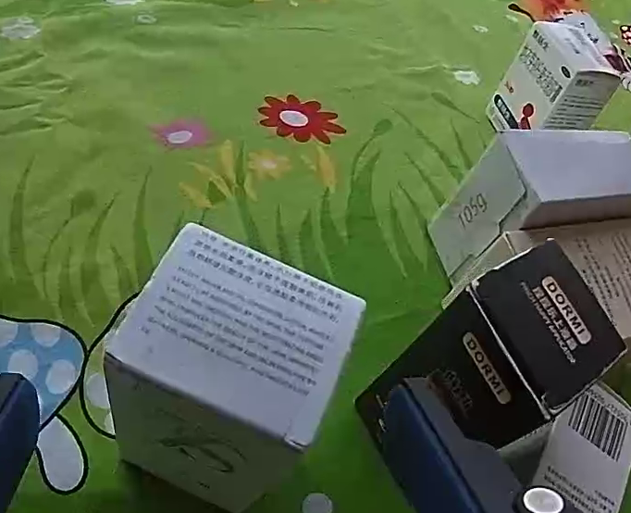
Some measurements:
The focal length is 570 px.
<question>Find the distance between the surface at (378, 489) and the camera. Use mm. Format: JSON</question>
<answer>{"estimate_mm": 182}</answer>
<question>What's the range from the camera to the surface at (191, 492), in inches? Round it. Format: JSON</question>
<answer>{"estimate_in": 6}</answer>
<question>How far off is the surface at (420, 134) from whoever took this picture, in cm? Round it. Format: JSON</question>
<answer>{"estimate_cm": 29}</answer>
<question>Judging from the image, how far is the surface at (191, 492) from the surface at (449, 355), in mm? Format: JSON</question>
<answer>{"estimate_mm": 85}</answer>
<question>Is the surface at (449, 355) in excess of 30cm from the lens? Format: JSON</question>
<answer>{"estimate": false}</answer>
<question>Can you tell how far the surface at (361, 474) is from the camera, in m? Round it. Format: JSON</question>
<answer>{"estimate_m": 0.18}</answer>
